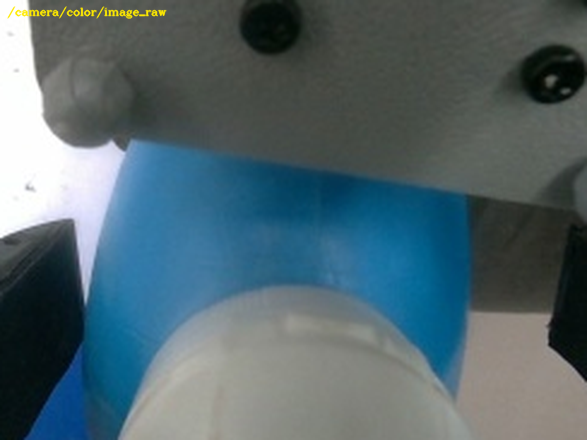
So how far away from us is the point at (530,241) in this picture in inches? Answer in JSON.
{"answer_in": 20.0}
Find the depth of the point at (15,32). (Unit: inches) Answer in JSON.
{"answer_in": 13.0}
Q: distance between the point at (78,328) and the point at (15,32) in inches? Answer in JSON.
{"answer_in": 12.1}
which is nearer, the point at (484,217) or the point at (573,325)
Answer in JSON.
{"answer": "point at (573,325)"}
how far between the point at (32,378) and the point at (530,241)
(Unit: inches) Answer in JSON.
{"answer_in": 19.8}
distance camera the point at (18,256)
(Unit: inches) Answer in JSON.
{"answer_in": 3.2}
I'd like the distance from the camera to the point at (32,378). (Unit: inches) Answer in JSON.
{"answer_in": 3.1}
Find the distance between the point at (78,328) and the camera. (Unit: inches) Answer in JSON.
{"answer_in": 3.9}
